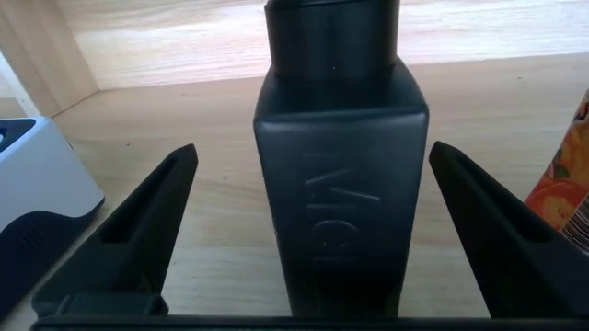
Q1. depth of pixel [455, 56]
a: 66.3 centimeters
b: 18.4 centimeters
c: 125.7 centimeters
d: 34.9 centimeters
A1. d: 34.9 centimeters

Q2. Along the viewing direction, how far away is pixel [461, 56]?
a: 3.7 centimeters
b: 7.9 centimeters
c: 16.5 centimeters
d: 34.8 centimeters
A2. d: 34.8 centimeters

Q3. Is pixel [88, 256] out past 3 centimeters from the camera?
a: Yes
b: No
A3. a: Yes

